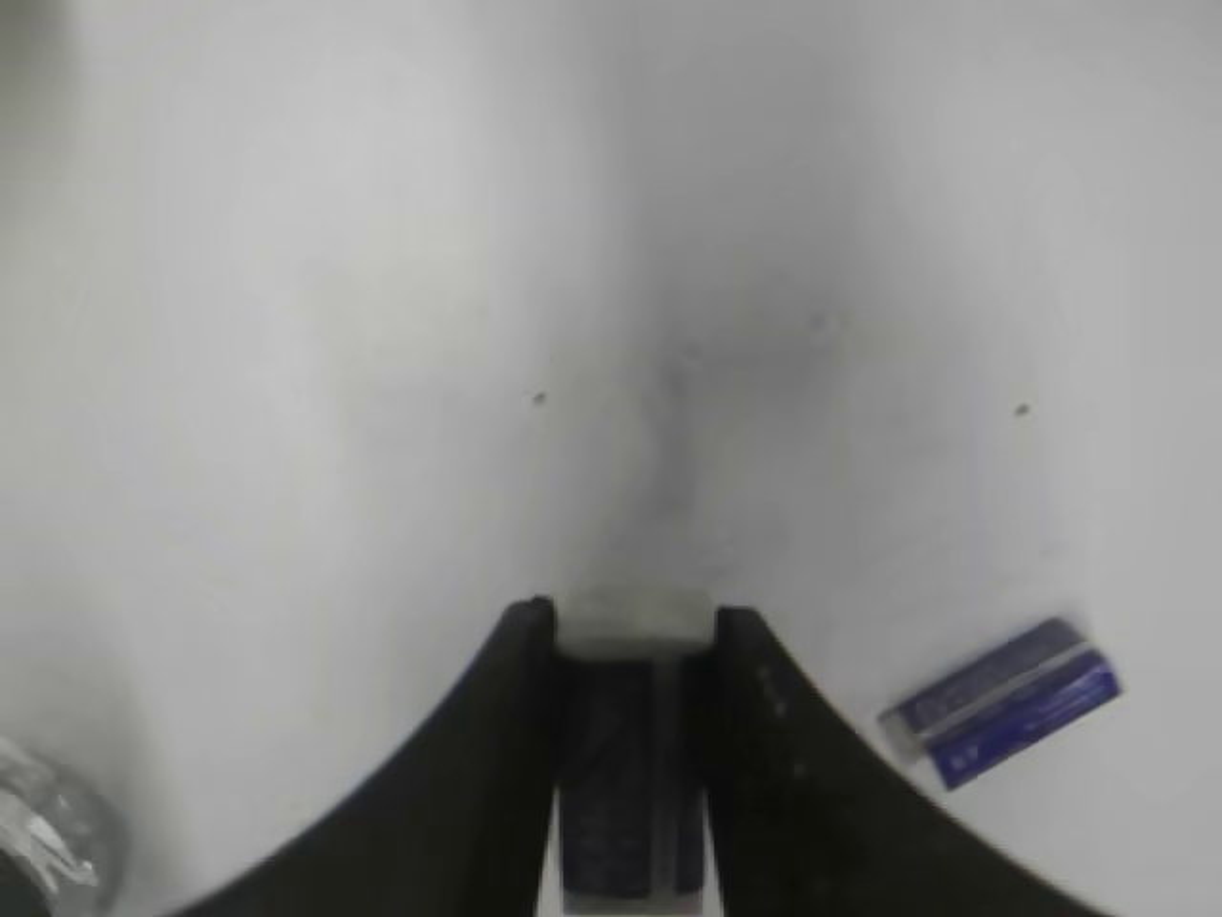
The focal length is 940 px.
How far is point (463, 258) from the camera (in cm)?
18.5
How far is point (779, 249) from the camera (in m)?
0.188
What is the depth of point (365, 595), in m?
0.202
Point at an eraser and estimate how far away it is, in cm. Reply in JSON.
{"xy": [1045, 679], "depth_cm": 19.8}
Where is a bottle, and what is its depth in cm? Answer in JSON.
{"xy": [62, 835], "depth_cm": 20.9}
